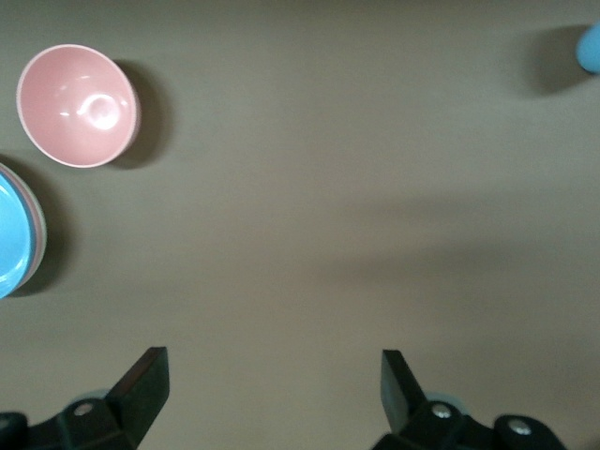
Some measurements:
Question: Q: how far are the fingertips from the small pink bowl at (78,108) (centimetres)? A rough figure will do. Leave out the unit.
Answer: 44

